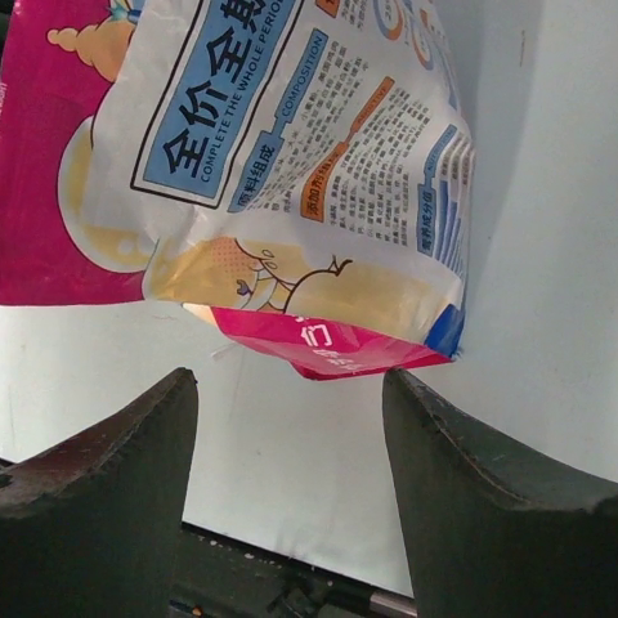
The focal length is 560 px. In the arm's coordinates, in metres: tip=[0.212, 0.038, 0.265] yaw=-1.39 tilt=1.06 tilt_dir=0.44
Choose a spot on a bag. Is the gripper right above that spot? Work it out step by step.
Bag: at (223, 168)
Going straight down, the gripper lands at: (449, 377)
Error right in the image ≈ -0.035 m
Error up in the image ≈ 0.071 m
Image right, in the arm's axes = (cos(yaw), sin(yaw)) = (cos(-1.39), sin(-1.39)) = (0.180, -0.984)
Image up, in the arm's axes = (-sin(yaw), cos(yaw)) = (0.984, 0.180)
Move = error right × image right + error up × image up = -0.035 × (0.180, -0.984) + 0.071 × (0.984, 0.180) = (0.064, 0.047) m
Goal = tip + move = (0.212, 0.038) + (0.064, 0.047) = (0.276, 0.085) m
Distance to move = √(0.064² + 0.047²) = 0.079 m
Lined up (within 0.02 m)? 0.079 ≥ 0.02, so no
